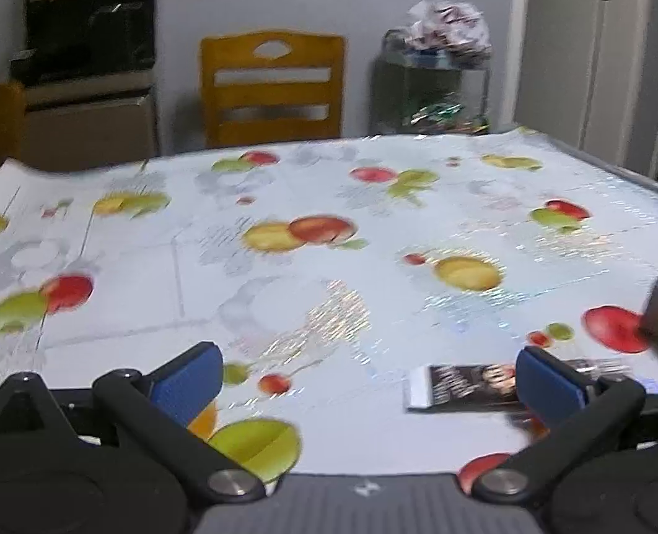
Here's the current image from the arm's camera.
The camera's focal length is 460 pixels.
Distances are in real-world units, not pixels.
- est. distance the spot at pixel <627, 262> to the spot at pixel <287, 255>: 0.312 metres.
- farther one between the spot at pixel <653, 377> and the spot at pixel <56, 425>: The spot at pixel <653, 377>.
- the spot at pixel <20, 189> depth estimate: 0.473 metres.
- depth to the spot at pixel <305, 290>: 0.334 metres.
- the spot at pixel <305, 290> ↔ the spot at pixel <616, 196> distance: 0.434 metres.
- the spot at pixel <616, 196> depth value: 0.504 metres.
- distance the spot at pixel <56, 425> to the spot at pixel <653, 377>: 0.314 metres.
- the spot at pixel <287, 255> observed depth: 0.377 metres.
